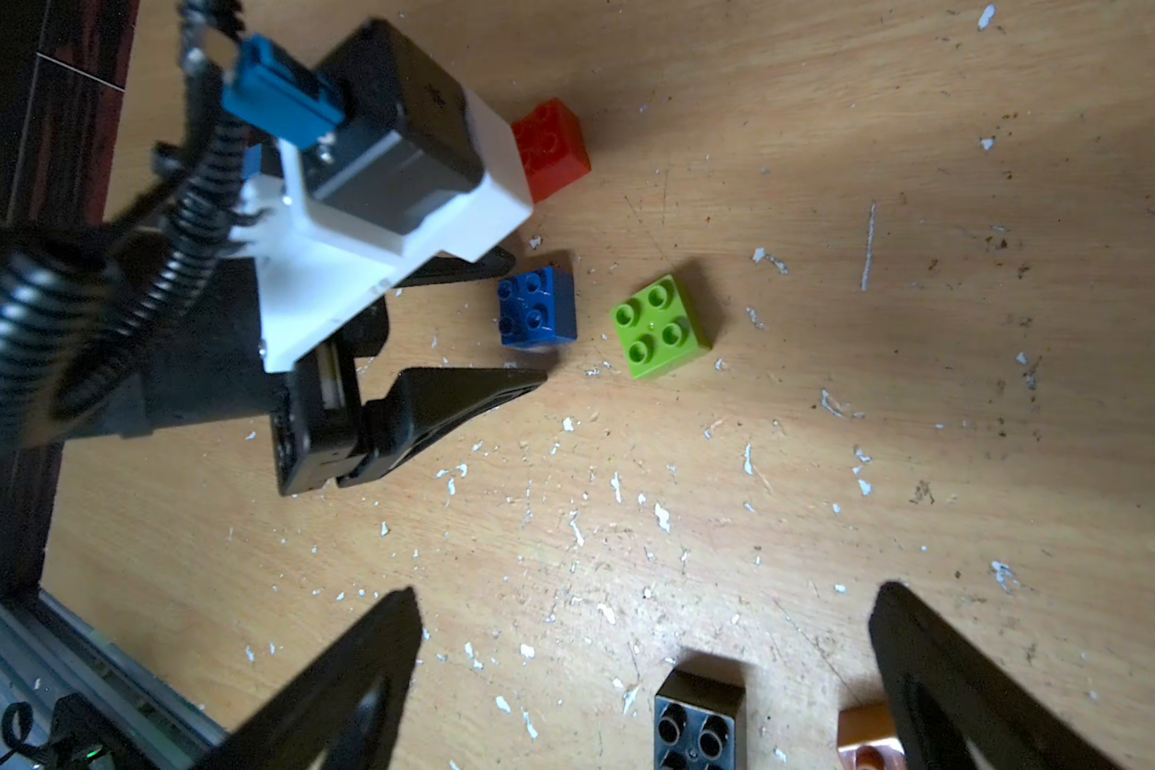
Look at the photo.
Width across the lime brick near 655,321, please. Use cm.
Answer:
I'd say 3.3 cm.
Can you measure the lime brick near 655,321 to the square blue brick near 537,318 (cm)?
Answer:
Just about 5.9 cm.
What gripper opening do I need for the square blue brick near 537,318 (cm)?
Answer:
Around 3.7 cm, I'd say.
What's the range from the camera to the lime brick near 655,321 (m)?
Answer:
I'd say 0.197 m.
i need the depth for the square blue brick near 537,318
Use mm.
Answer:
Roughly 222 mm.
